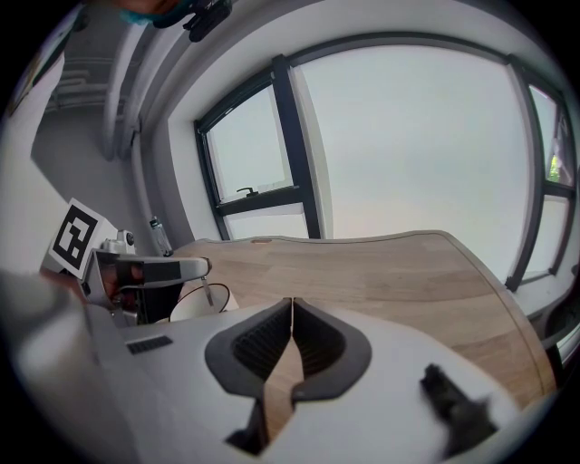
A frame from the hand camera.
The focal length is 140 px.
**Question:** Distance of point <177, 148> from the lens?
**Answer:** Around 82.4 centimeters.

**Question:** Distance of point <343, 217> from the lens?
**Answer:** Around 80.1 centimeters.

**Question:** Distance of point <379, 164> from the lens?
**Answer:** Around 60.7 centimeters.

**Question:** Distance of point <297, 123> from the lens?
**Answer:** Around 61.0 centimeters.

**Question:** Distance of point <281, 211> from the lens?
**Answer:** Around 93.7 centimeters.

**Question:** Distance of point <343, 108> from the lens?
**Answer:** Around 56.6 centimeters.

